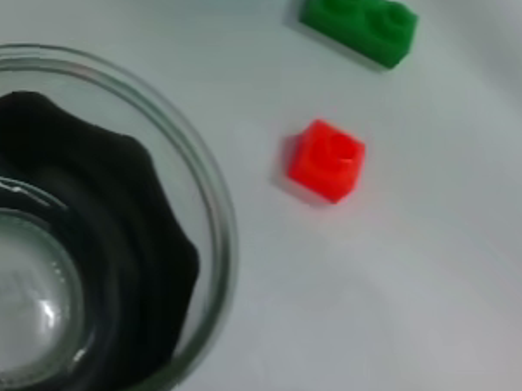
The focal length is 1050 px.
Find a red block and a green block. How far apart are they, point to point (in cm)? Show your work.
Red block: pixel (327, 160), depth ≈ 27.4 cm
Green block: pixel (374, 25), depth ≈ 30.3 cm
Difference in the image plane ≈ 4.1 cm
Depth difference = 30.3 - 27.4 = 2.9 cm
Total distance = √(difference in the image plane² + depth difference²) = √(4.1² + 2.9²) = 5.0 cm
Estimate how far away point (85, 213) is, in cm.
23.8
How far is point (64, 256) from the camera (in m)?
0.238
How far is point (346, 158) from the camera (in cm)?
27.5
